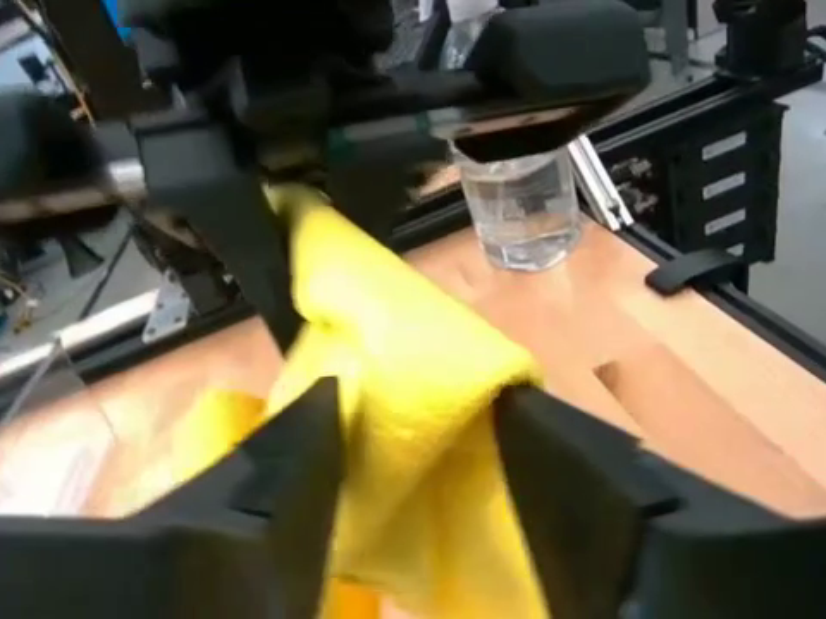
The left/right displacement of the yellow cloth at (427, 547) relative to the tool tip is 0.2 cm right.
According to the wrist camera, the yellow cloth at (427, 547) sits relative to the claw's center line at 3.2 cm down.
